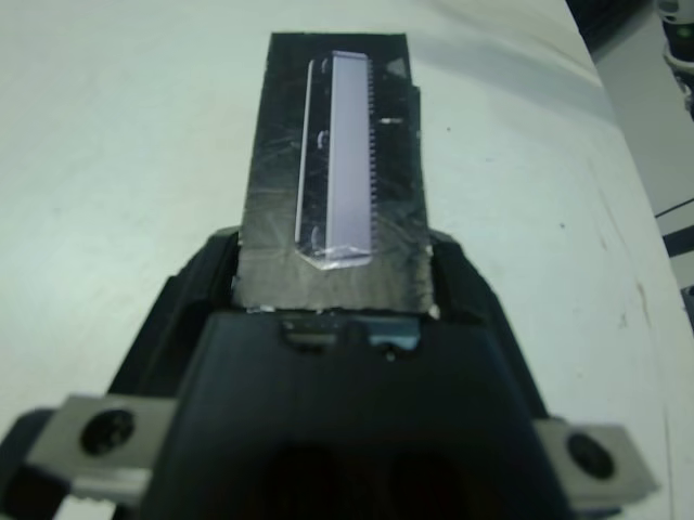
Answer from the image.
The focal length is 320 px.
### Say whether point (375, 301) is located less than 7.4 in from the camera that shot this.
Yes

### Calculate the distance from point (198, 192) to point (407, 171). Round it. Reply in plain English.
A string stretched from point (198, 192) to point (407, 171) would measure 3 in.

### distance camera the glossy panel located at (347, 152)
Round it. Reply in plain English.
The glossy panel located at (347, 152) sits 4 in from the camera.

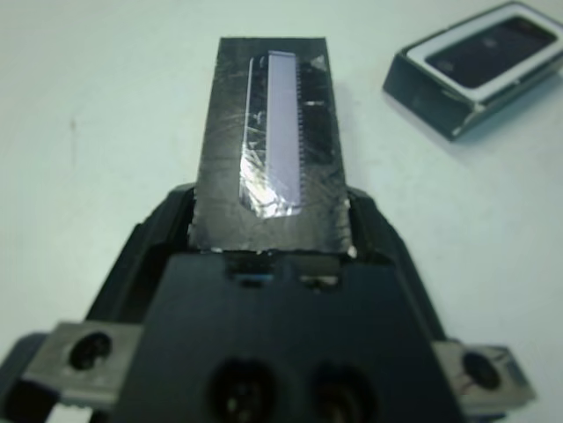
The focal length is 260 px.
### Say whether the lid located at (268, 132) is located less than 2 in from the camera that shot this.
No

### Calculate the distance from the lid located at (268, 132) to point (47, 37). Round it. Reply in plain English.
A string stretched from the lid located at (268, 132) to point (47, 37) would measure 8 in.

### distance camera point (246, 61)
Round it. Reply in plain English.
Point (246, 61) sits 5 in from the camera.

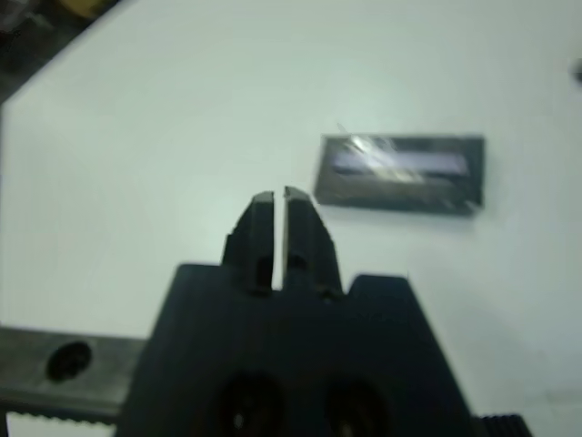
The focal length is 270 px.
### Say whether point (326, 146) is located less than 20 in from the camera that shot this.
Yes

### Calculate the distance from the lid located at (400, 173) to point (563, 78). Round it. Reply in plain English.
A string stretched from the lid located at (400, 173) to point (563, 78) would measure 6 in.

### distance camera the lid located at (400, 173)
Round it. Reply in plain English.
The lid located at (400, 173) sits 8 in from the camera.

